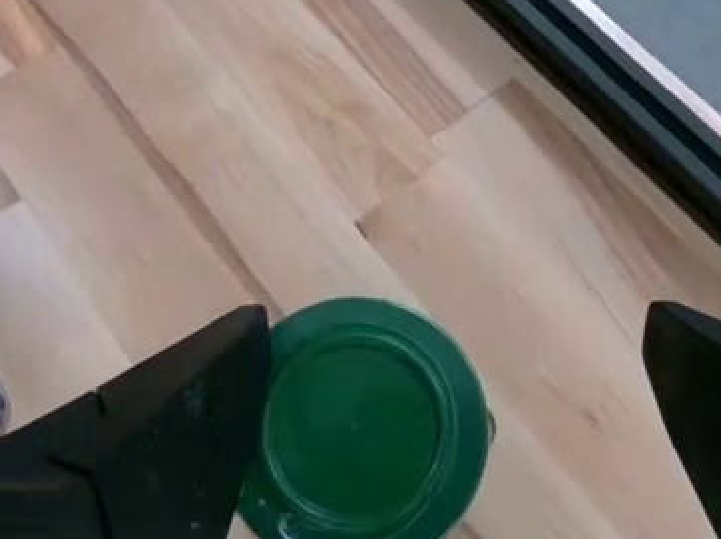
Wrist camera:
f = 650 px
1. Give the lateral move that would center the gripper on the green-lidded jar at (x=365, y=434). No need to be exact.
left by 2 cm
